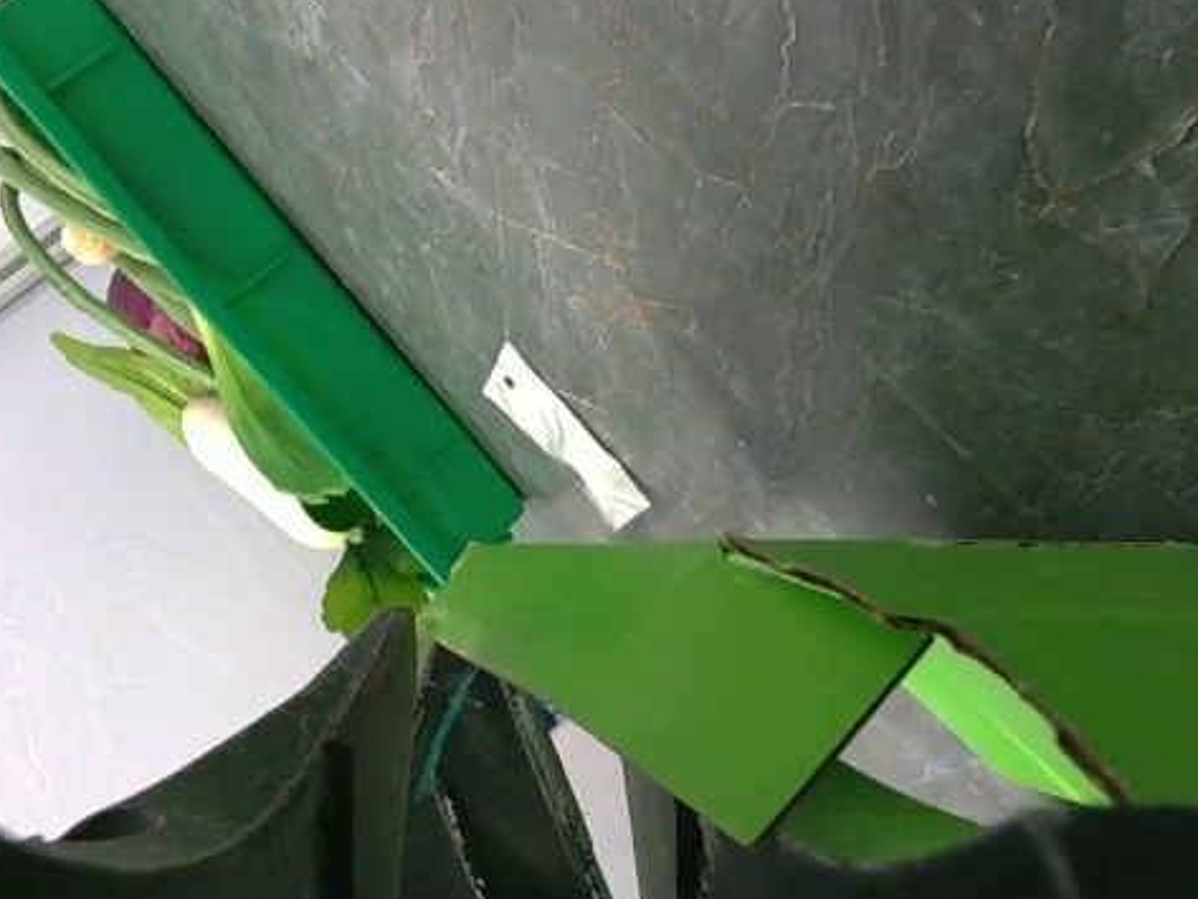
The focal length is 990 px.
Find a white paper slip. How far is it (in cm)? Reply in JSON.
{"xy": [517, 391], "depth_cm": 37.6}
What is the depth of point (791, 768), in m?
0.085
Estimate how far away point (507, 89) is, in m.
0.229
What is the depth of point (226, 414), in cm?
53.8
